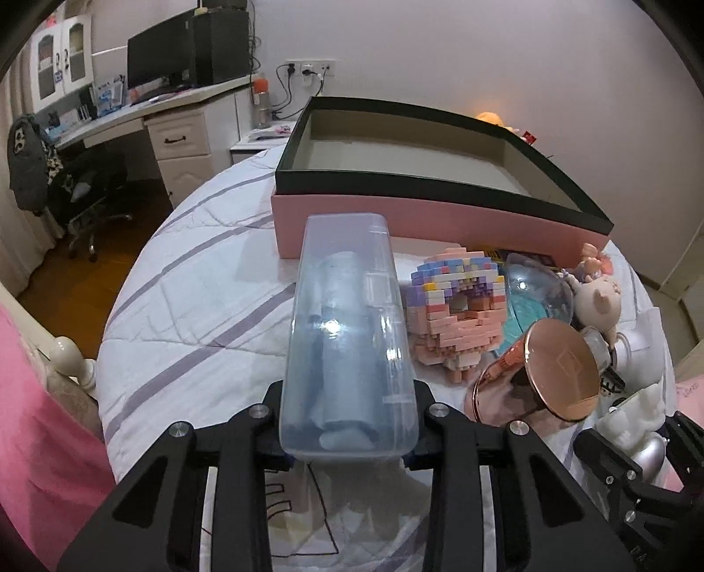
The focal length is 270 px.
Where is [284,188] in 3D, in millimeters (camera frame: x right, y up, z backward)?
(-32, 53, -133)

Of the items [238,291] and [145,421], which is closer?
[145,421]

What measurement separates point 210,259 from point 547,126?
1.606m

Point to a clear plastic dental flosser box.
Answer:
(348, 335)

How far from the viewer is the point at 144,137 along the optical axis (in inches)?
48.98

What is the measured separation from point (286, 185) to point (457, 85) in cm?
131.7

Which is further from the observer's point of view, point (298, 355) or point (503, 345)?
point (503, 345)

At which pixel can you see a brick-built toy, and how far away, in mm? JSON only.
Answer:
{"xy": [458, 317], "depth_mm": 120}

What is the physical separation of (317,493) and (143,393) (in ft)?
0.308

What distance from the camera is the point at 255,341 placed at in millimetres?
125

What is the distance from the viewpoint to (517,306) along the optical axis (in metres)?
0.146

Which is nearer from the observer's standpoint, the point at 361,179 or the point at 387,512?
the point at 387,512

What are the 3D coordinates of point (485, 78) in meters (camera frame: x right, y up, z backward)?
(0.655, 0.991, -0.849)

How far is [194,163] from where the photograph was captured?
2.852 feet

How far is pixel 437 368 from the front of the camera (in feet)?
0.406

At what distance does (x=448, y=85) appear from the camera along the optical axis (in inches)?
36.64

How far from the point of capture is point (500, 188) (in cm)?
26.2

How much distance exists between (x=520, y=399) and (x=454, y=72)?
54.37 inches

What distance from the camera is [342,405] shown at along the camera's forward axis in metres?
0.063

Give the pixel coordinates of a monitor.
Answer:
[159, 62]
